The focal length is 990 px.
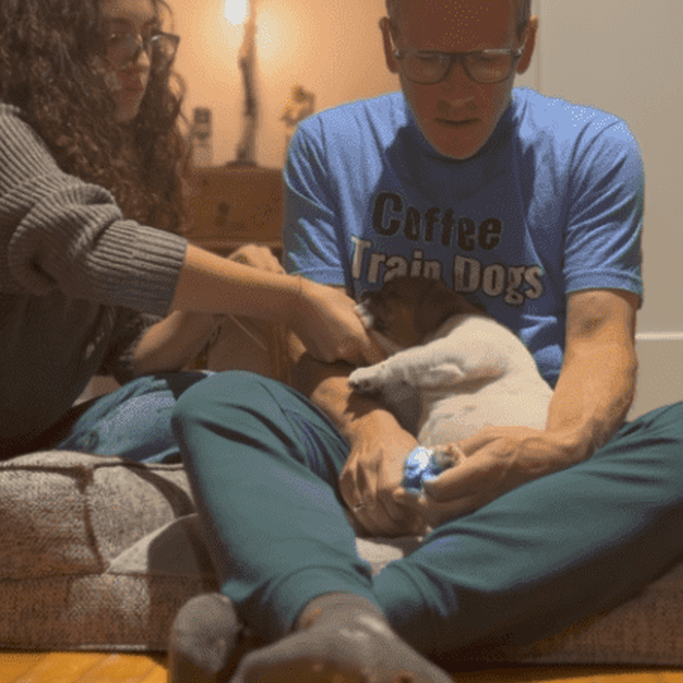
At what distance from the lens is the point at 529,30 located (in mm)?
947

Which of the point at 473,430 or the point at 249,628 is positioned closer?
the point at 249,628

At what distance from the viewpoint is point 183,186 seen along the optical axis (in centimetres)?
129

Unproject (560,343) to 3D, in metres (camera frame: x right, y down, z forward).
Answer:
(0.24, 0.00, 1.08)

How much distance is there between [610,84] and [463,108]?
103cm

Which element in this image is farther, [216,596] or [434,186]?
[434,186]

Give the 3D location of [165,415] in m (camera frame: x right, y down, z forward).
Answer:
(-0.21, 0.09, 1.21)

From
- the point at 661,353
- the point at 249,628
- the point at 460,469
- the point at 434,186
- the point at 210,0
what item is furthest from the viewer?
the point at 210,0

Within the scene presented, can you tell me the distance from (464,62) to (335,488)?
0.43m

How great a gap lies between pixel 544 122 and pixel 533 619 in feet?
1.85

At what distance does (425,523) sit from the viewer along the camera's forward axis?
0.92 metres

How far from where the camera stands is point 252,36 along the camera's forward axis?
2851 millimetres

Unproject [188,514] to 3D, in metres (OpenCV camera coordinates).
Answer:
(-0.17, 0.19, 1.07)

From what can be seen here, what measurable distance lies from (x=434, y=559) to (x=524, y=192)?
1.51 ft

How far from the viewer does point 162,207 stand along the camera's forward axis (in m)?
1.23

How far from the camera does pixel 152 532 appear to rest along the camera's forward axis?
105cm

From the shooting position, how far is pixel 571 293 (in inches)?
41.4

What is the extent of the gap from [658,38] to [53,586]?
1.47 meters

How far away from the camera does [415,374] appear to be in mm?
1033

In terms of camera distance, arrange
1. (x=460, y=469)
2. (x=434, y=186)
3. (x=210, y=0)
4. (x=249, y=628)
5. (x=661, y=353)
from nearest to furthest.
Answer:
(x=249, y=628) < (x=460, y=469) < (x=434, y=186) < (x=661, y=353) < (x=210, y=0)

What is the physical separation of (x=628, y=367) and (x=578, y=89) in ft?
3.32

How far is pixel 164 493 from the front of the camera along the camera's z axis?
3.54ft
